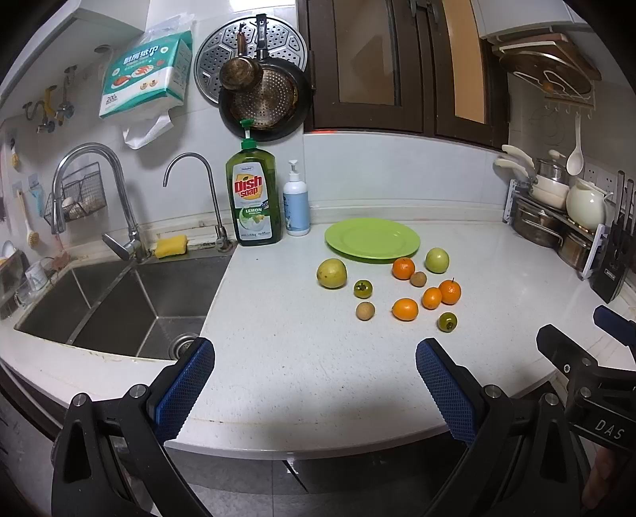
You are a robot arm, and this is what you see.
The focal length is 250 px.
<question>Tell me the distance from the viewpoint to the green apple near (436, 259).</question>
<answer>The camera is 42.1 cm from the green apple near (436, 259).</answer>
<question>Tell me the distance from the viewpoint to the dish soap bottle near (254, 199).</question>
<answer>The camera is 50.7 cm from the dish soap bottle near (254, 199).</answer>
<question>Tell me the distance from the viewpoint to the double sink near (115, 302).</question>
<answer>The camera is 47.5 cm from the double sink near (115, 302).</answer>
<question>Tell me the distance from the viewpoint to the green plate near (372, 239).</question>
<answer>The camera is 56.5 cm from the green plate near (372, 239).</answer>
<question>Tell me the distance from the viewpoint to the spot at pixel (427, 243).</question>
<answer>The camera is 55.2 cm from the spot at pixel (427, 243).</answer>
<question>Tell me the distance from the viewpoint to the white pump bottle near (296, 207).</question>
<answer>The camera is 56.2 cm from the white pump bottle near (296, 207).</answer>
